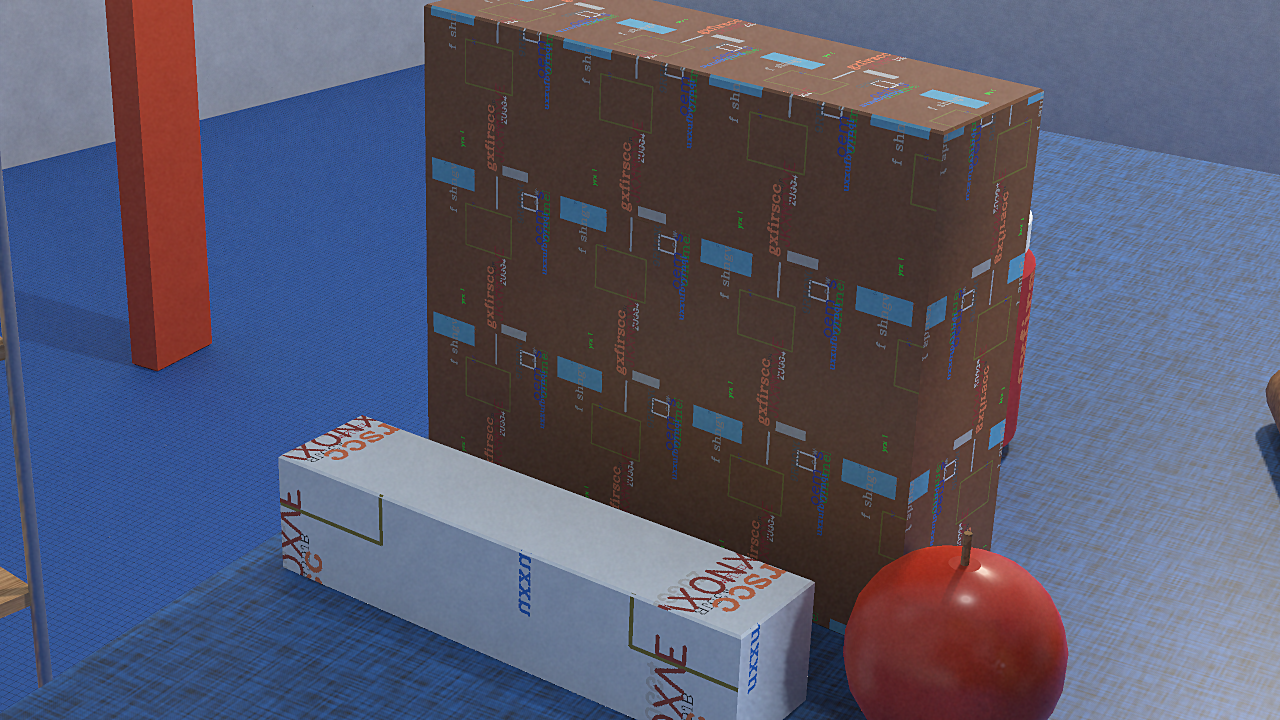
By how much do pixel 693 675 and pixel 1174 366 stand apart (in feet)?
1.180

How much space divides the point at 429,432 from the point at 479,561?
5.28 inches

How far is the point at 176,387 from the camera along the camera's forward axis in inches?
117.67

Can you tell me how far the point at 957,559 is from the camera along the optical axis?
59.8 centimetres

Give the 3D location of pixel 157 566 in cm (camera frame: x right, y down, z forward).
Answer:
(-59.1, 25.3, 252.1)

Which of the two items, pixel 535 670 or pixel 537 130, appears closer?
pixel 535 670

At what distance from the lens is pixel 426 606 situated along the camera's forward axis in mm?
662

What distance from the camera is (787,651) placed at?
615 mm

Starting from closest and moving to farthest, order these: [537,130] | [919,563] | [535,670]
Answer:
[919,563] < [535,670] < [537,130]

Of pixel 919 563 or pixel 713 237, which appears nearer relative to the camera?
pixel 919 563

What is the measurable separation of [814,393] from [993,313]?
0.062 metres

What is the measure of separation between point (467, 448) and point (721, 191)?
0.166m

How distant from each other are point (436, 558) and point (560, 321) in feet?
0.331

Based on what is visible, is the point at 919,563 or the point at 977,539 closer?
the point at 919,563

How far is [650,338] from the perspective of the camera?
0.684m

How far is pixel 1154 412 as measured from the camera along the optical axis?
836mm

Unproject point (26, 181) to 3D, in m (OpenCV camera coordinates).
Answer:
(-1.123, -0.327, 3.770)

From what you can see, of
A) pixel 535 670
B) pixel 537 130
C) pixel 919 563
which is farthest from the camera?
pixel 537 130

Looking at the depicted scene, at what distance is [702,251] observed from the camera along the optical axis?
0.658 m

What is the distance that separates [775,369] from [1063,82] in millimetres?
3595

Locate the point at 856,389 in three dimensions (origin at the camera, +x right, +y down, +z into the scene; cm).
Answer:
(6.7, 0.9, 63.7)

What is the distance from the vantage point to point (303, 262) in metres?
3.450

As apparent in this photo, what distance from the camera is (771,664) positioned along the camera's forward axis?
609 mm
